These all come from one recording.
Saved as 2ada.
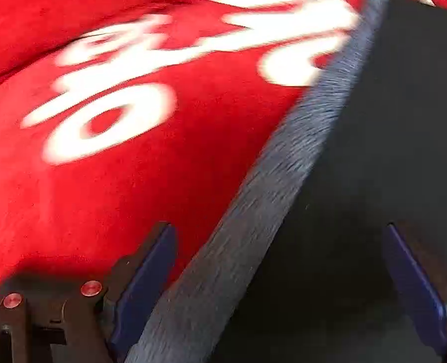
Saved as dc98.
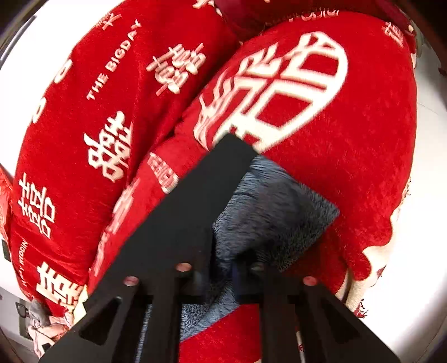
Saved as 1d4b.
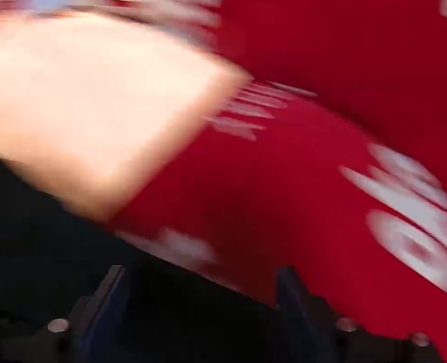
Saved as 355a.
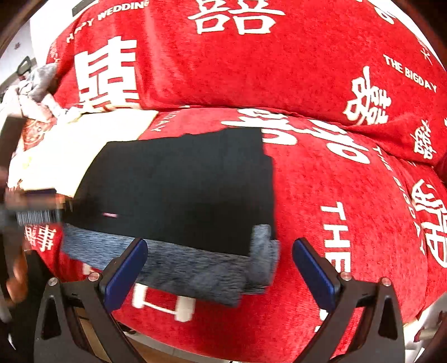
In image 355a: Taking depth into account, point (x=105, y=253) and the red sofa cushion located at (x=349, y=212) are 316mm apart.
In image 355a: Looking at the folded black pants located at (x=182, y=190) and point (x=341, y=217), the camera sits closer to the folded black pants located at (x=182, y=190).
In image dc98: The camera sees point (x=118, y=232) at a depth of 331mm.
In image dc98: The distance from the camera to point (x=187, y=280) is 74mm.
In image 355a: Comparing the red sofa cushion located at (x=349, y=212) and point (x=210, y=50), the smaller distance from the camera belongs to the red sofa cushion located at (x=349, y=212).
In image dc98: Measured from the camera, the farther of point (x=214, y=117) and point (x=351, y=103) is point (x=214, y=117).
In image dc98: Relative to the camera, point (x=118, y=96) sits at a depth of 388mm.
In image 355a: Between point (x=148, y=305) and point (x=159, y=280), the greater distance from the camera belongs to point (x=148, y=305).
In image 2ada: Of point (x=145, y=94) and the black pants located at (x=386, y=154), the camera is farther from point (x=145, y=94).
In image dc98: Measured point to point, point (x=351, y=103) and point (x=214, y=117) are 211mm apart.
